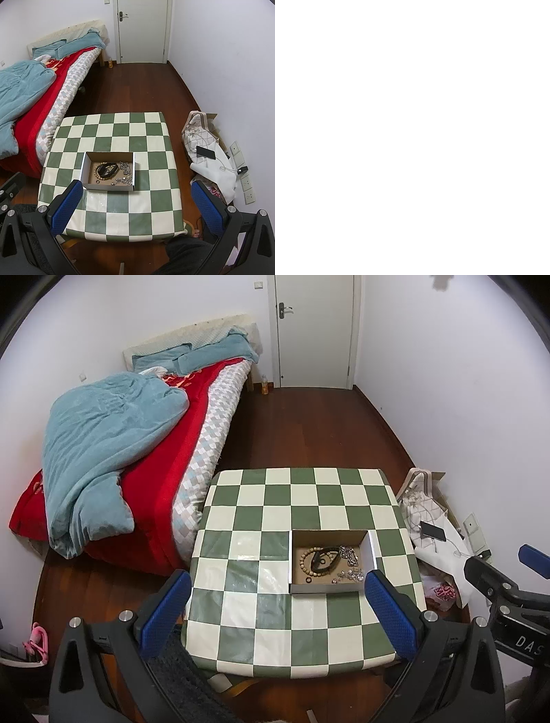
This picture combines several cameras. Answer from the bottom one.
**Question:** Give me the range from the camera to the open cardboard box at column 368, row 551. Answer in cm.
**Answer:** 43.1

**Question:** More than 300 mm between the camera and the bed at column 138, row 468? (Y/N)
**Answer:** Y

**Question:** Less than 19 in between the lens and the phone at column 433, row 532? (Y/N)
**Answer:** N

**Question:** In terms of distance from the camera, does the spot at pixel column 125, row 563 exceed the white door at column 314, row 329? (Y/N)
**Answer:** N

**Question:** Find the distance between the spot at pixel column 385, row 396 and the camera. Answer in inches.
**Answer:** 57.9

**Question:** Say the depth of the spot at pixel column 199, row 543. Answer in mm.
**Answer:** 520

